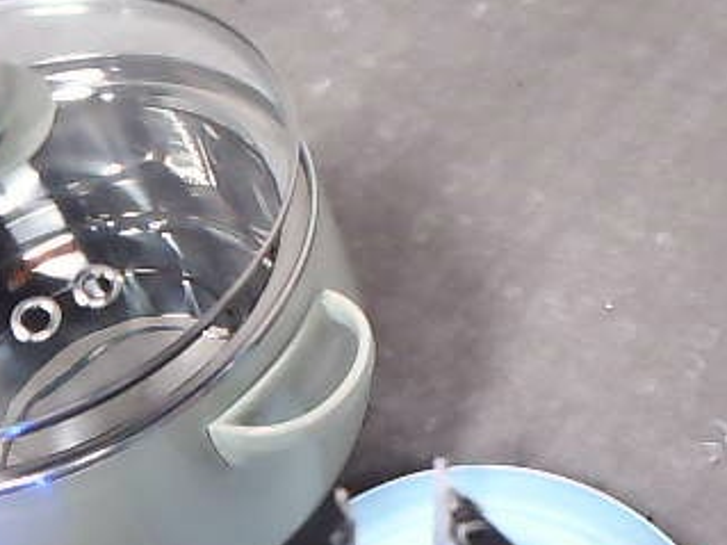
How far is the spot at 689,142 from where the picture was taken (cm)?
Around 58.0 cm.
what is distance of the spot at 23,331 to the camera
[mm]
518 mm, roughly.
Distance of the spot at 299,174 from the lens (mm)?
That's 417 mm.
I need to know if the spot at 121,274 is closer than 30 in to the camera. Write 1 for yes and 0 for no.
1
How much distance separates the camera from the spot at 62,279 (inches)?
Its depth is about 20.5 in.
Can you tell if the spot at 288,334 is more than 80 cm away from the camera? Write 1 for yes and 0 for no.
0
